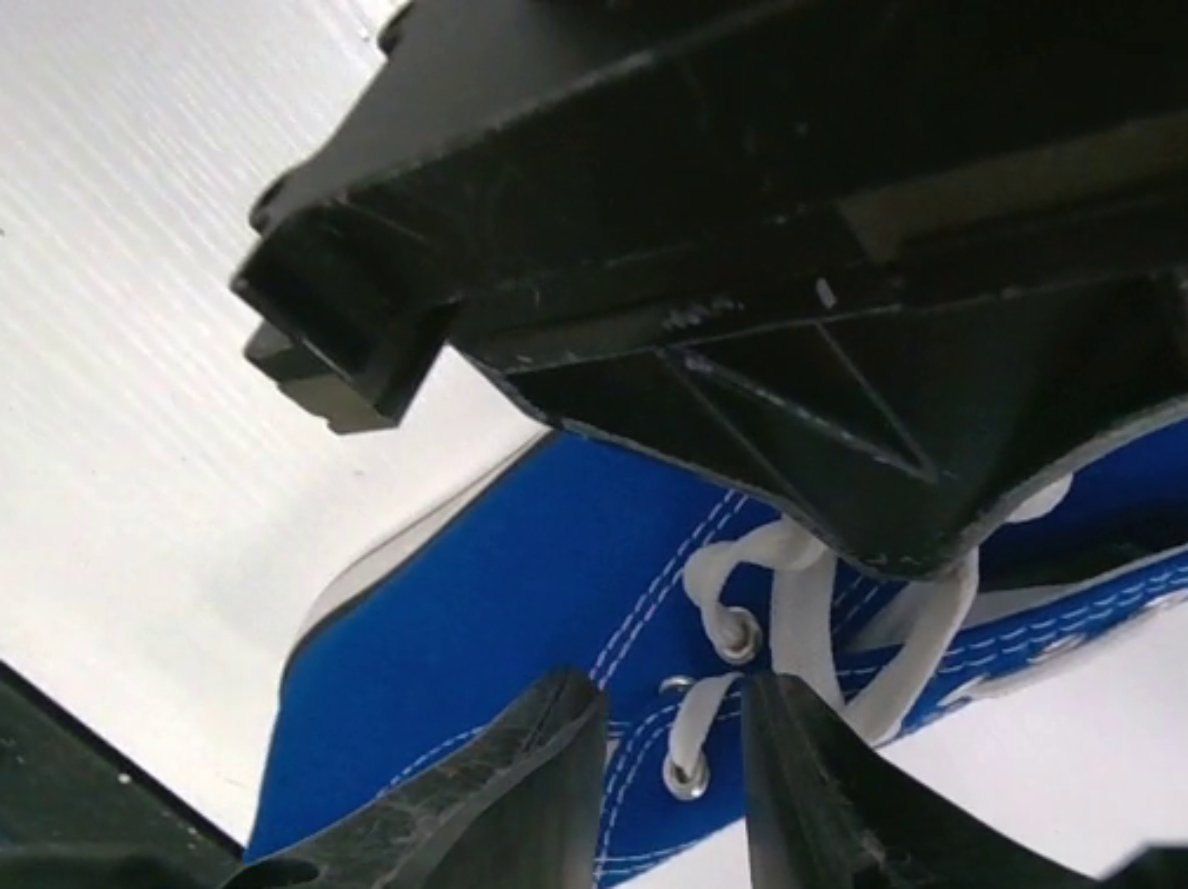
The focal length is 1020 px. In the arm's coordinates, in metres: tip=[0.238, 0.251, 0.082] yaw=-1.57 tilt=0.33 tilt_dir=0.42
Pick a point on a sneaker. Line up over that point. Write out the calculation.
Sneaker: pixel (608, 565)
Going straight down, the gripper lands at: (690, 594)
Offset right in the image ~ -0.016 m
Offset up in the image ~ 0.000 m
Image right, in the arm's axes = (cos(yaw), sin(yaw)) = (cos(-1.57), sin(-1.57)) = (0.001, -1.000)
Image up, in the arm's axes = (-sin(yaw), cos(yaw)) = (1.000, 0.001)
Move = offset right * image right + offset up * image up = -0.016 * (0.001, -1.000) + 0.000 * (1.000, 0.001) = (0.000, 0.016) m
Goal = tip + move = (0.238, 0.251) + (0.000, 0.016) = (0.238, 0.267) m
Distance to move = sqrt(0.000**2 + 0.016**2) = 0.016 m
Already lined up (within 0.02 m)? 0.016 < 0.02, so yes
